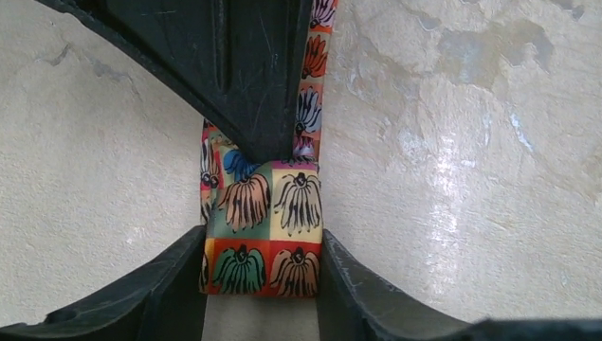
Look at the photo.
Depth reading at the spot at (509, 117)?
a. 0.039 m
b. 0.351 m
c. 0.081 m
d. 0.169 m
d. 0.169 m
Camera-to-spot at (197, 202) range?
a. 0.341 m
b. 0.074 m
c. 0.159 m
c. 0.159 m
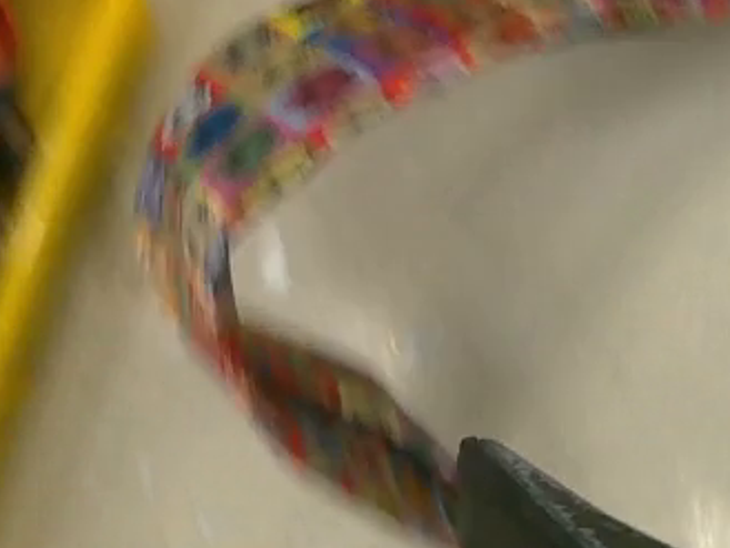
Depth reading at the spot at (402, 309)?
a. 0.866 m
b. 4.138 m
c. 0.396 m
d. 1.893 m
c. 0.396 m
Camera-to-spot at (103, 378) range?
a. 0.599 m
b. 0.420 m
c. 0.294 m
d. 0.854 m
b. 0.420 m
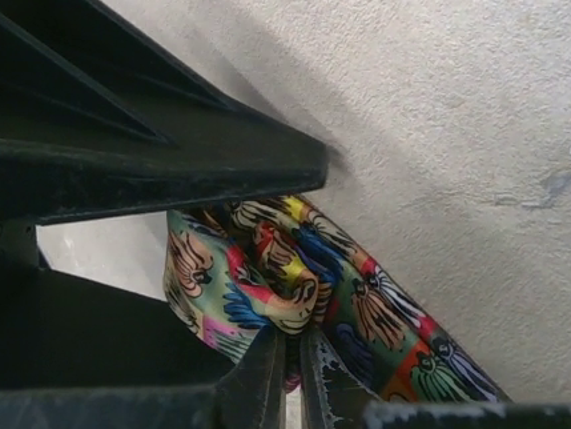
Depth reading at the spot at (212, 289)?
a. 0.642 m
b. 0.151 m
c. 0.073 m
d. 0.312 m
b. 0.151 m
Camera-to-spot at (257, 275) range?
a. 0.237 m
b. 0.143 m
c. 0.393 m
b. 0.143 m
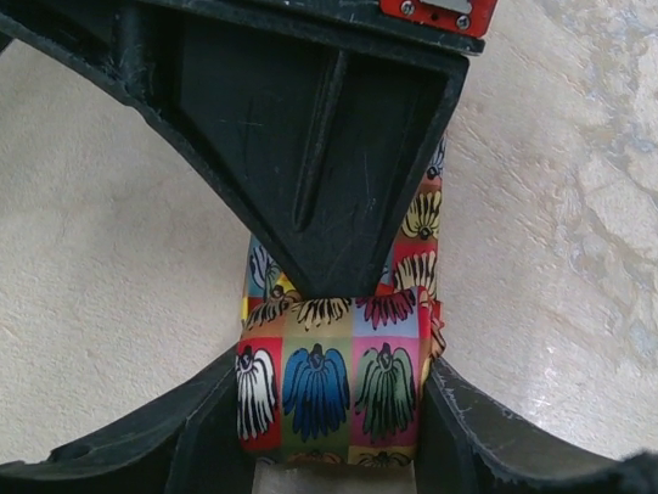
Depth reading at the spot at (495, 61)?
a. 0.057 m
b. 0.211 m
c. 0.110 m
d. 0.030 m
b. 0.211 m
Camera-to-spot at (444, 274) range?
a. 0.372 m
b. 0.173 m
c. 1.725 m
d. 0.801 m
b. 0.173 m
